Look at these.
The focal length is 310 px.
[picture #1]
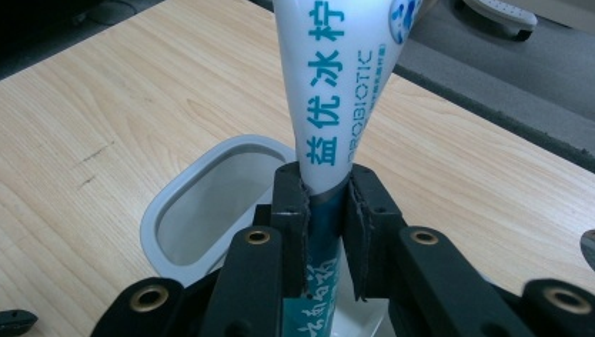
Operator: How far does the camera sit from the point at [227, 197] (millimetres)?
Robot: 167
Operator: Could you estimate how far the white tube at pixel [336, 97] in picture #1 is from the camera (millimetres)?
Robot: 72
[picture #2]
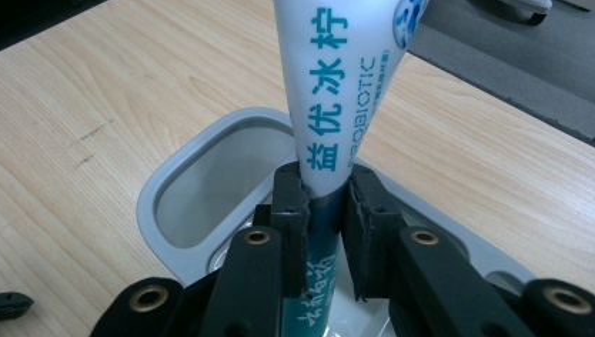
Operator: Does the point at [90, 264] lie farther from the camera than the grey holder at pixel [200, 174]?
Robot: yes
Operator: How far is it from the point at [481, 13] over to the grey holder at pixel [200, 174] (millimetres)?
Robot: 1719
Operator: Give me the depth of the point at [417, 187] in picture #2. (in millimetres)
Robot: 254
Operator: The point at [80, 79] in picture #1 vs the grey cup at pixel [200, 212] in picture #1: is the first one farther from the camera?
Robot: yes
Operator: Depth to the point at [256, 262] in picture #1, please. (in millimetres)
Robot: 62
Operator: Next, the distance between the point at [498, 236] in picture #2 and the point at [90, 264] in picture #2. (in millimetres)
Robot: 295
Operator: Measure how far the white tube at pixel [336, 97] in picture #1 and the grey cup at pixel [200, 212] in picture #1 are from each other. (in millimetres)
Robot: 109
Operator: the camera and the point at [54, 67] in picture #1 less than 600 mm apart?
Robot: yes
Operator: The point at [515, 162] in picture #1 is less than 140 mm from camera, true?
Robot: no
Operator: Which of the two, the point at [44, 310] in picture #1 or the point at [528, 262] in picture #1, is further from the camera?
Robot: point at [528, 262] in picture #1
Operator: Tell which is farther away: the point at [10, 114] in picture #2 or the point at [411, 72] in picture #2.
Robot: point at [411, 72] in picture #2
